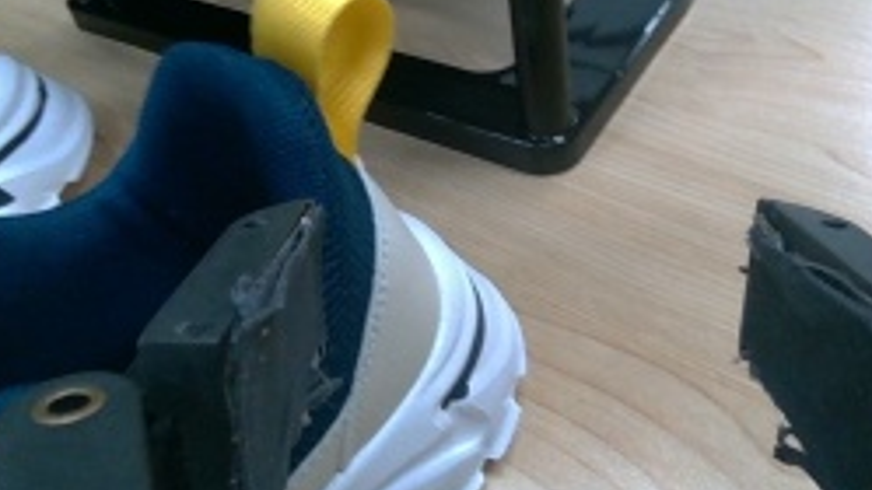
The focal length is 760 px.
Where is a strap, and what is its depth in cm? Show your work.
Pixel: (323, 15)
Edge pixels: (254, 31), (383, 76)
Size in pixels = sqrt((383 - 254)^2 + (76 - 31)^2) = 137 px
Actual size ≈ 2.5 cm
Depth = focal length * actual size / size in pixels = 760 * 2.5 / 137 = 13.9 cm
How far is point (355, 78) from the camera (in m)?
0.143
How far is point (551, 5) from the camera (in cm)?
21.6
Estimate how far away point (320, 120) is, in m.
0.130
